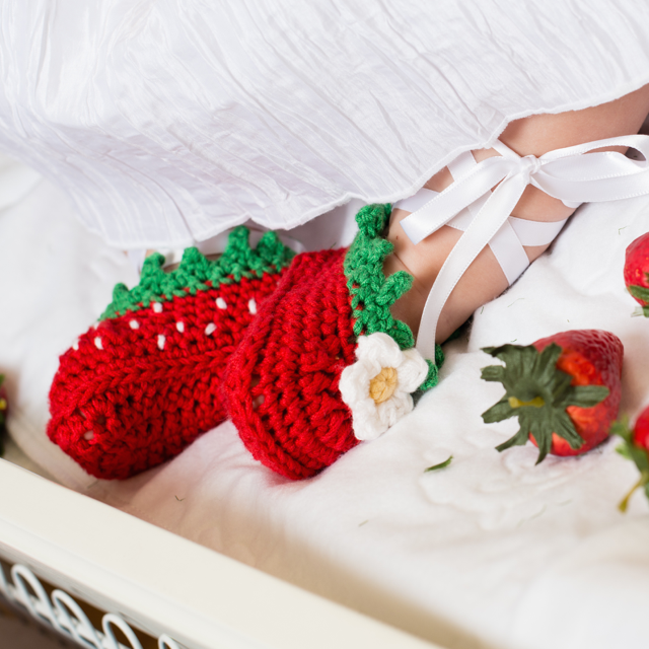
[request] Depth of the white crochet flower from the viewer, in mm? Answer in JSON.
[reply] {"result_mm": 295}
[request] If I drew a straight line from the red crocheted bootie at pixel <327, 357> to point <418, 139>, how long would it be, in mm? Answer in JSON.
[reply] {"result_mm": 76}
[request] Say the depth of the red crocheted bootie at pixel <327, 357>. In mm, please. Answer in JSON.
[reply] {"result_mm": 294}
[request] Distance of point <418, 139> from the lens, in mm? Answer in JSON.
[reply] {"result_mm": 299}
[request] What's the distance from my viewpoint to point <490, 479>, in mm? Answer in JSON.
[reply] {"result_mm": 258}
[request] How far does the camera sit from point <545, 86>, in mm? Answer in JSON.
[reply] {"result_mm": 280}
